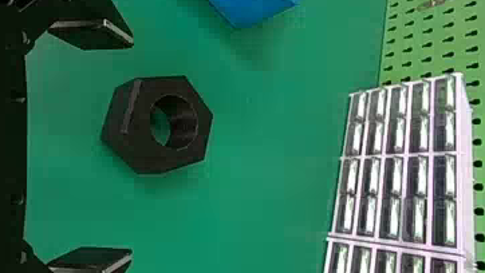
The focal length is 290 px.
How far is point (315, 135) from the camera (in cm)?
55.4
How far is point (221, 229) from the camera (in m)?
0.370
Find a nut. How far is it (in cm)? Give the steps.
Pixel: (166, 94)
Opposite edges: (103, 125), (211, 125)
Apparent size = 211 − 103 = 108 px
Real size ≈ 9.7 cm
Depth = focal length × real size ÷ apparent size = 290 × 9.7 ÷ 108 = 26.0 cm
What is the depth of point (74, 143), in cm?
25.0
